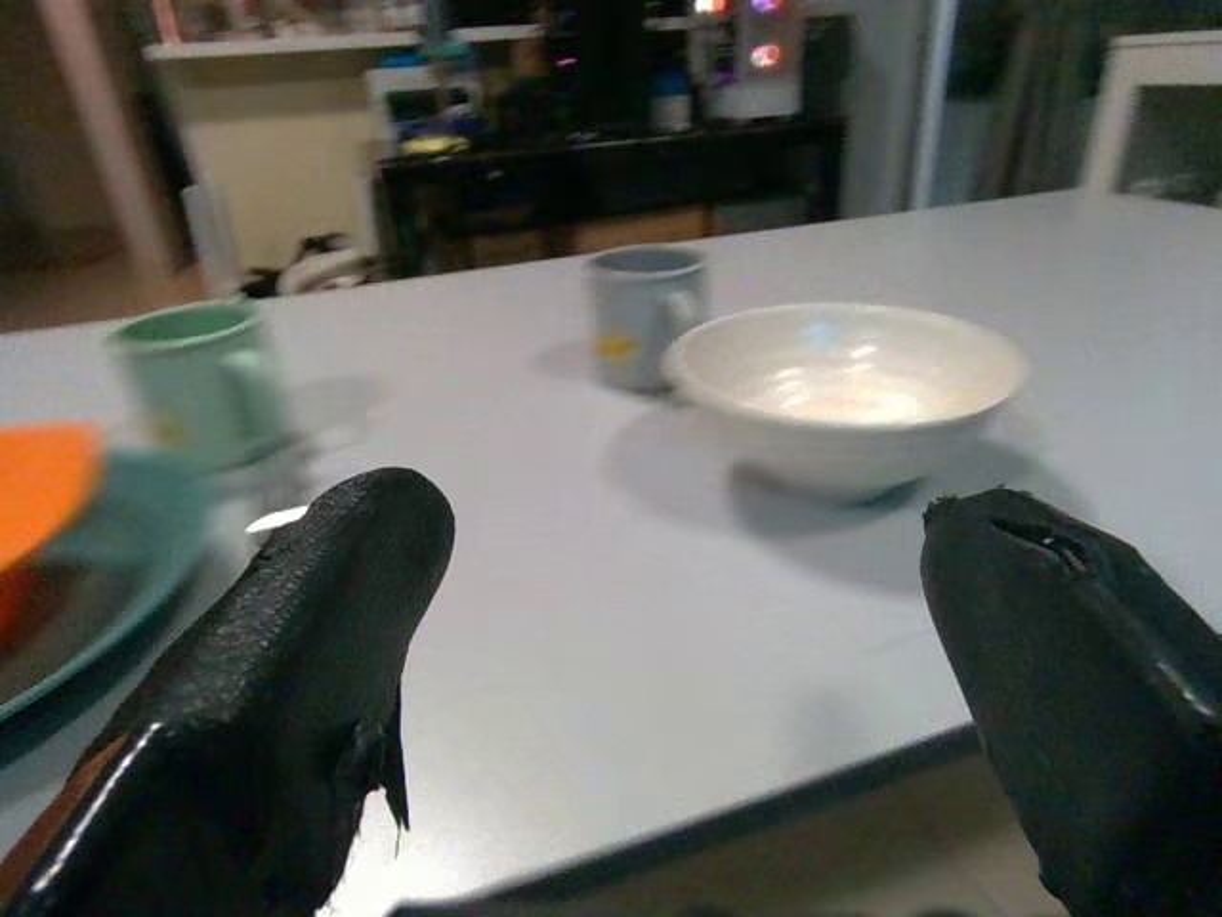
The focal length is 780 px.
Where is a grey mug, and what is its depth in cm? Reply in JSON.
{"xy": [642, 318], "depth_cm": 44.4}
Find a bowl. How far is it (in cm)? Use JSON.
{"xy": [848, 384], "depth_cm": 39.9}
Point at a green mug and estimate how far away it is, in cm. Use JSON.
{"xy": [201, 381], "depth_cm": 38.0}
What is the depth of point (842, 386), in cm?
39.9
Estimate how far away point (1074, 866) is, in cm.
7.0
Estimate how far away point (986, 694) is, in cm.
8.5
